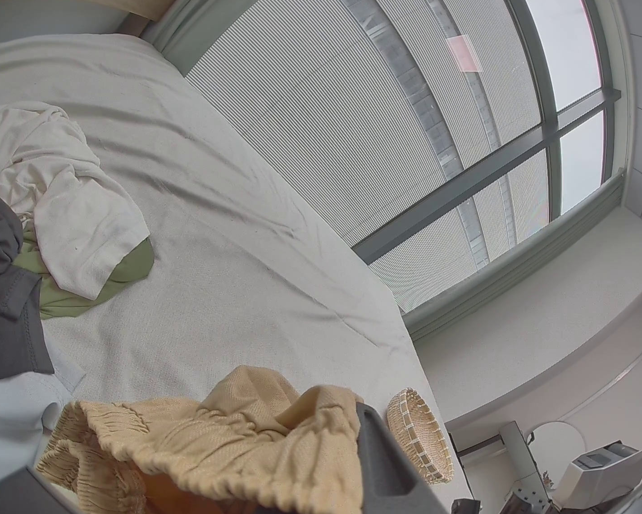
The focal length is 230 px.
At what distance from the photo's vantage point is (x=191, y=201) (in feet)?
1.356

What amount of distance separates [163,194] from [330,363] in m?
0.460

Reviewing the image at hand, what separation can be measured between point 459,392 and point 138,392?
2049mm

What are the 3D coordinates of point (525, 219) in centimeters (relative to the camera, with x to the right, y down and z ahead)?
(158.5, -34.3, 143.6)

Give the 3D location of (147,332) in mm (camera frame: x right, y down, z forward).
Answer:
(-196, 79, 219)

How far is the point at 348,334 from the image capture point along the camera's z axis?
627mm

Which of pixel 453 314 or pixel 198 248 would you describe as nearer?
pixel 198 248

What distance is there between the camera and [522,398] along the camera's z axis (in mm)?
1509

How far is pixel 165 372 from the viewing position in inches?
8.23

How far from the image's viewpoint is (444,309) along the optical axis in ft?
5.479

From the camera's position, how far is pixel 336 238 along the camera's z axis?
3.965 feet

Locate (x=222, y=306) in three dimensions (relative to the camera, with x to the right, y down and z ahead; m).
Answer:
(-0.150, 0.072, 0.337)

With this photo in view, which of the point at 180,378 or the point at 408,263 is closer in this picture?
the point at 180,378

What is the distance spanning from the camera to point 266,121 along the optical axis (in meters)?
1.012

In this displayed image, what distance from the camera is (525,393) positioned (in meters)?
1.455

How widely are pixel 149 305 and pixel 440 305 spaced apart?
183.3 centimetres

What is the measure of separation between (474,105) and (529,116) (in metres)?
0.491

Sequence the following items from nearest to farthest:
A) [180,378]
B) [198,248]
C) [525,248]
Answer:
[180,378] < [198,248] < [525,248]

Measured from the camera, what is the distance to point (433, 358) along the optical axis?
1769 mm

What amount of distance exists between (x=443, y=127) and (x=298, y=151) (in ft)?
2.623

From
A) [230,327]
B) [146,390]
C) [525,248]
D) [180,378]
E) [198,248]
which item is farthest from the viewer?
[525,248]

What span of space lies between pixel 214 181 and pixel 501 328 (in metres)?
2.163

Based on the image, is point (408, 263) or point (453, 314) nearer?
point (408, 263)
